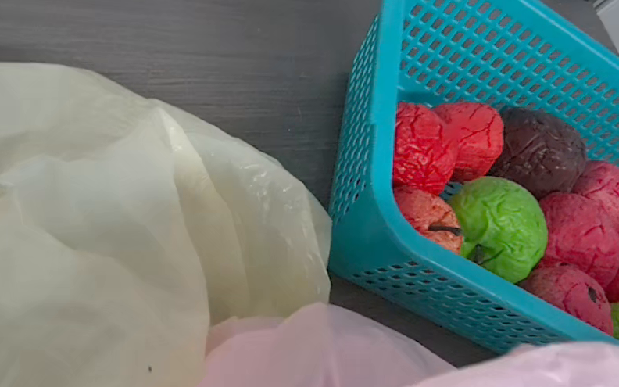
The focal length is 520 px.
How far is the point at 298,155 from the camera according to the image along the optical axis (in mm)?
406

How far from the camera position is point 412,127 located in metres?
0.377

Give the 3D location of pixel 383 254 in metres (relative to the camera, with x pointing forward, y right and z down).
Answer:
(0.316, 0.039, 0.034)

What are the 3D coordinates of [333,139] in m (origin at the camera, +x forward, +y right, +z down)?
(0.432, 0.015, -0.039)

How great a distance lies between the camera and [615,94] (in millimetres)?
508

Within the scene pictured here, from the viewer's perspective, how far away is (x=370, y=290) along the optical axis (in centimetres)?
37.2

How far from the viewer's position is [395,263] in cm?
32.0

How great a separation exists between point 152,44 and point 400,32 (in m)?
0.172

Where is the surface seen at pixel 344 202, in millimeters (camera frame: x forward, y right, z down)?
(353, 19, 6)

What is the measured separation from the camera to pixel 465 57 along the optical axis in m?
0.479

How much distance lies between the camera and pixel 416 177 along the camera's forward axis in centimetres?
38.0

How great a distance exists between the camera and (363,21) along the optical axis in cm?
52.5

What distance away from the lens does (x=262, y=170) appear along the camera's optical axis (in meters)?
0.290
